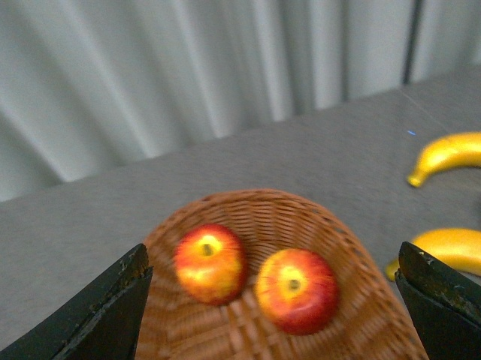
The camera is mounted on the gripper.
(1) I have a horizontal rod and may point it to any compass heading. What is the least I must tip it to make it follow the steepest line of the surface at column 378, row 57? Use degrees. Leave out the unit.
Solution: 87
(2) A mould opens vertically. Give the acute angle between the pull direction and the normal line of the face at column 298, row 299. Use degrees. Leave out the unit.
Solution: 18
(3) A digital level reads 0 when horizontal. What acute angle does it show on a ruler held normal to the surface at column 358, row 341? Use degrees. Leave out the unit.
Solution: 34
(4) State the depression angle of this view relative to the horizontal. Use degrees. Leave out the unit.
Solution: 42
